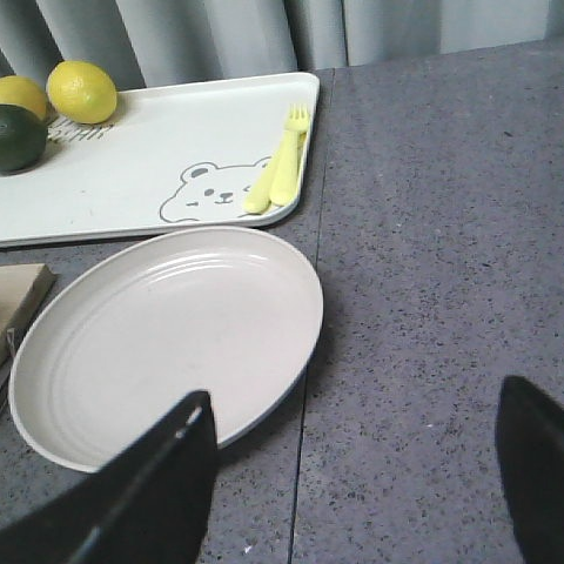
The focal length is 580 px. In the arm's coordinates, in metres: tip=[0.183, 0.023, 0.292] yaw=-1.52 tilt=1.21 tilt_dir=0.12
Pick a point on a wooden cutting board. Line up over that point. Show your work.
Wooden cutting board: pixel (14, 290)
Going straight down, the gripper lands: below the picture
Offset right in the picture ≈ -0.293 m
Offset up in the picture ≈ 0.250 m
Picture right, in the arm's axes = (cos(yaw), sin(yaw)) = (cos(-1.52), sin(-1.52)) = (0.051, -0.999)
Picture up, in the arm's axes = (-sin(yaw), cos(yaw)) = (0.999, 0.051)
Move = offset right · picture right + offset up · picture up = -0.293 · (0.051, -0.999) + 0.250 · (0.999, 0.051) = (0.235, 0.305) m
Goal = tip + move = (0.183, 0.023) + (0.235, 0.305) = (0.418, 0.328) m
Length of the move = √(0.235² + 0.305²) = 0.385 m
Already lined up (within 0.02 m)? 0.385 ≥ 0.02, so no
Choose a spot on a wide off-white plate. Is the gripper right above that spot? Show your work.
Wide off-white plate: pixel (202, 308)
Going straight down, the gripper lands: below the picture
Offset right in the picture ≈ -0.147 m
Offset up in the picture ≈ 0.223 m
Picture right, in the arm's axes = (cos(yaw), sin(yaw)) = (cos(-1.52), sin(-1.52)) = (0.051, -0.999)
Picture up, in the arm's axes = (-sin(yaw), cos(yaw)) = (0.999, 0.051)
Move = offset right · picture right + offset up · picture up = -0.147 · (0.051, -0.999) + 0.223 · (0.999, 0.051) = (0.215, 0.158) m
Goal = tip + move = (0.183, 0.023) + (0.215, 0.158) = (0.398, 0.181) m
Length of the move = √(0.215² + 0.158²) = 0.267 m
Lined up (within 0.02 m)? 0.267 ≥ 0.02, so no
